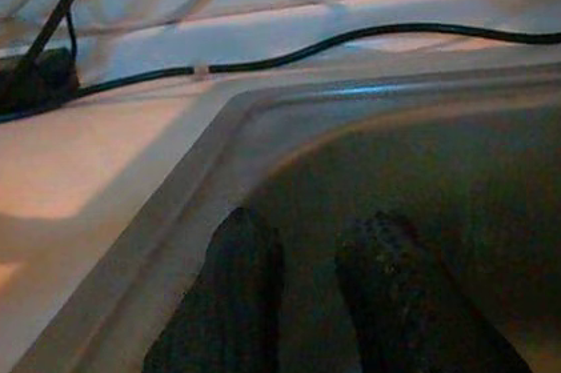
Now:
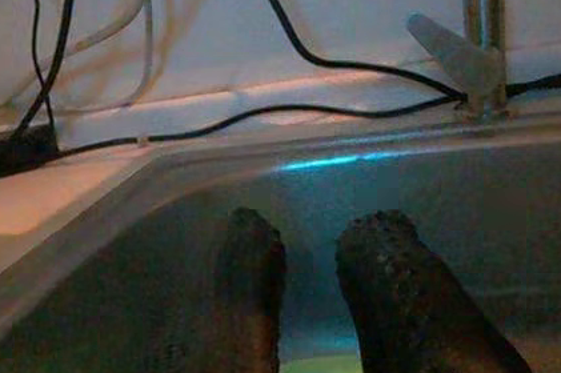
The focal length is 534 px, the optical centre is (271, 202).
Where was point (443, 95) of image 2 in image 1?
out of view
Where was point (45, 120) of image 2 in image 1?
[65, 42]
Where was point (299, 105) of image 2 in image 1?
[419, 26]
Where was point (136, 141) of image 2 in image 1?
[192, 73]
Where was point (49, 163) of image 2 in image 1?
[74, 102]
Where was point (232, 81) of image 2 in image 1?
out of view
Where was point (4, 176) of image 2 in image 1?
[11, 120]
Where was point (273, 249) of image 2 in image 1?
on the gripper
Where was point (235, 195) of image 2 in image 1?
[363, 153]
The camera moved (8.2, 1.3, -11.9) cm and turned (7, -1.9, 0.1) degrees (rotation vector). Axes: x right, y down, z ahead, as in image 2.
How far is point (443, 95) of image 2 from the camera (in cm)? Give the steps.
Match in image 1: out of view, so can't triangulate
Depth ~ 41.8 cm
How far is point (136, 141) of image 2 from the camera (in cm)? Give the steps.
Match in image 1: (192, 73)
Lens distortion: small
With the camera's turn undone = (192, 73) rotated by (-7, 1.9, -0.1) degrees = (211, 141)
Disparity in x = 211 - 136 = 75 px
Pixels from centre = 211 - 271 = -60 px
Depth = (focal length * move right - pixels from centre * move ahead) / disparity = (534 * 8.2 - (-60) * (-11.9)) / 75 = (4378.8 - 714) / 75 = 3664.8 / 75 = 48.9 cm
